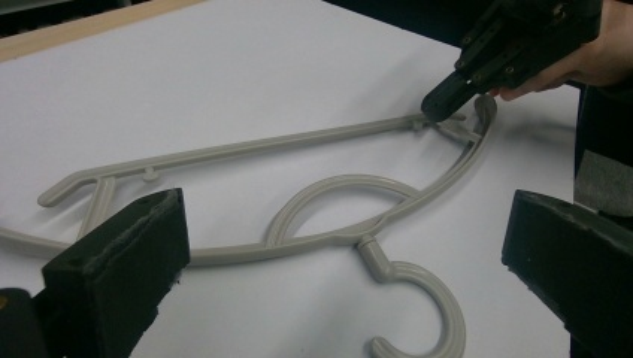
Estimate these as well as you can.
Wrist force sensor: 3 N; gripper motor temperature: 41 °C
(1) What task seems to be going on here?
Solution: Someone seems to be using grippers to handle an item lying on a table.
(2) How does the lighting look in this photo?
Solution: The lighting is fairly dim and soft, with faint shadows on the white surface.
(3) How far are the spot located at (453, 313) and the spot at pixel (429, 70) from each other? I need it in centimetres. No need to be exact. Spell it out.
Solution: Thirty-one centimetres
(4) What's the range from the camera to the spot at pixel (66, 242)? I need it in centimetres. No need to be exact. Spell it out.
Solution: Nineteen centimetres
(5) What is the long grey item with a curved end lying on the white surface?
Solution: It is a grey plastic clothes hanger.
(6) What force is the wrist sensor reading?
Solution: 3 N
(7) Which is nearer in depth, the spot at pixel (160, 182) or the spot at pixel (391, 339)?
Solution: The spot at pixel (391, 339)
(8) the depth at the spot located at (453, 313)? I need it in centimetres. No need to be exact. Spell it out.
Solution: Nineteen centimetres
